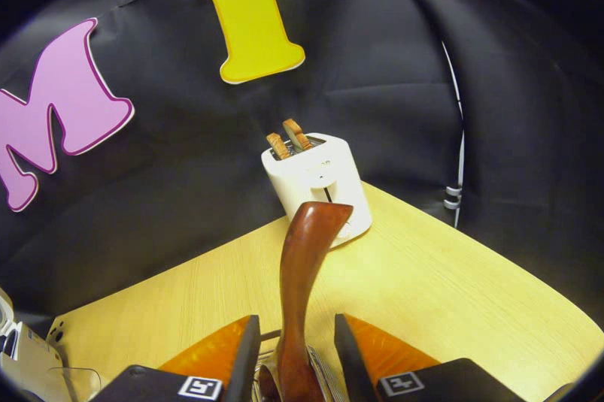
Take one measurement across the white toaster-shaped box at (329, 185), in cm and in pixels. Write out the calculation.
True size: about 11.2 cm
Opposite edges: (283, 206), (358, 173)
Size in pixels = sqrt((358 - 283)^2 + (206 - 173)^2) = 82 px
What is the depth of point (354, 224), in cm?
33.3
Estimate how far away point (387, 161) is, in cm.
47.1
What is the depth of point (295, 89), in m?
0.395
